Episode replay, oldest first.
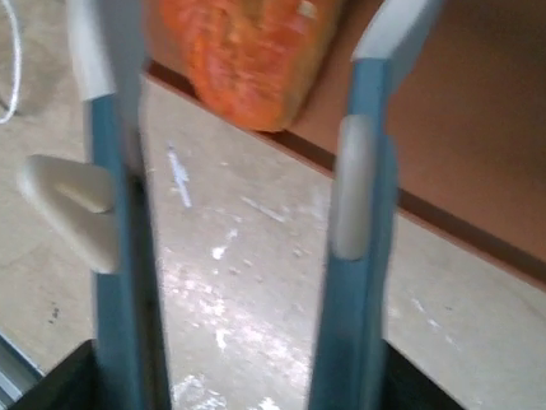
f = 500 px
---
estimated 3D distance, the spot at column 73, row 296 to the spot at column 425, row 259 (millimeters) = 198
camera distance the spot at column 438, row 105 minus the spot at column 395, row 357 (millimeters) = 129
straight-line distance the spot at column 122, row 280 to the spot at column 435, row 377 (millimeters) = 171
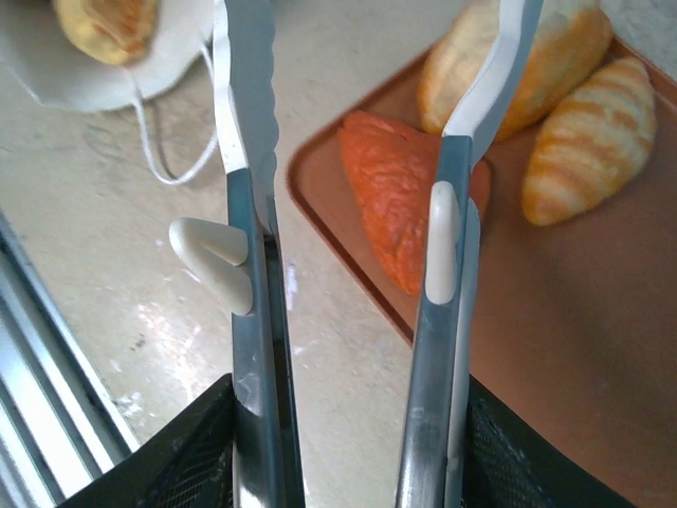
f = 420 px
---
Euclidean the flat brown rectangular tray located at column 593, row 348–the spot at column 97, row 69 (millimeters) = 433
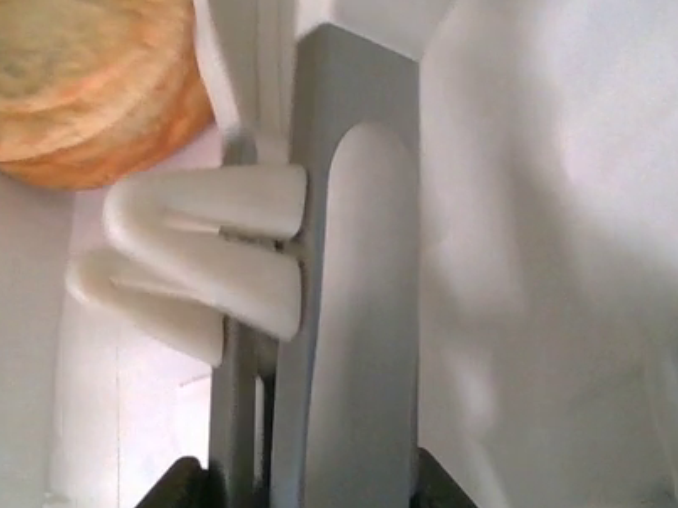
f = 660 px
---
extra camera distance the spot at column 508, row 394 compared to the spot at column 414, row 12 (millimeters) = 67
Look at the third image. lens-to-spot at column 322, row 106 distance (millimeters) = 83
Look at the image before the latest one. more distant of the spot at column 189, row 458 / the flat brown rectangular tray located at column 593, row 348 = flat brown rectangular tray located at column 593, row 348
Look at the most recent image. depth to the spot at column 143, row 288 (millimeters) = 81
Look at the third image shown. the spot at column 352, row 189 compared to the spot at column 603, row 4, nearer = spot at column 352, row 189
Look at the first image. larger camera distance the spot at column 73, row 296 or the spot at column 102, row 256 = spot at column 73, row 296
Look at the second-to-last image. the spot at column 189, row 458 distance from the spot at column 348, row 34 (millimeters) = 357
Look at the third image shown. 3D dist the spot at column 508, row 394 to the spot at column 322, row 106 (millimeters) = 104
